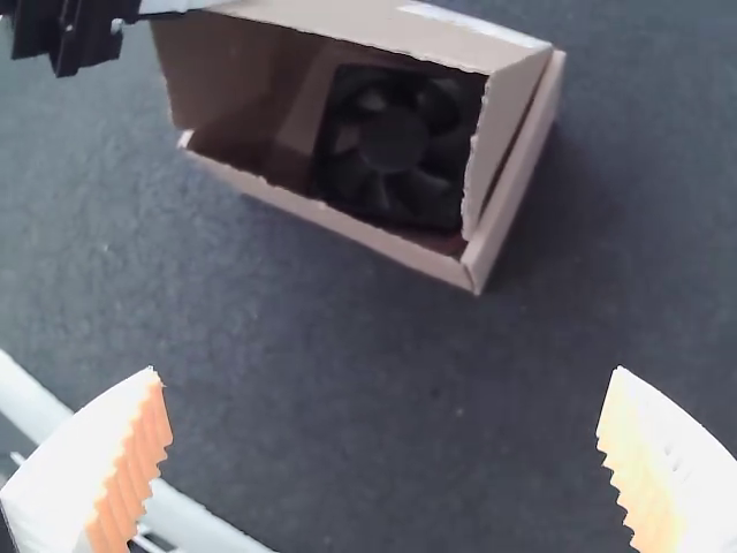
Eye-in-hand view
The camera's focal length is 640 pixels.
The camera sees pixel (579,293) at a depth of 0.361 m.
Pixel (358,331) lies at roughly 0.383 m from the camera.
Pixel (264,38) appears at a camera distance of 0.347 m.
Pixel (276,441) lies at roughly 0.383 m from the camera.
The distance from the camera to the fan at (397,144) is 0.362 m.
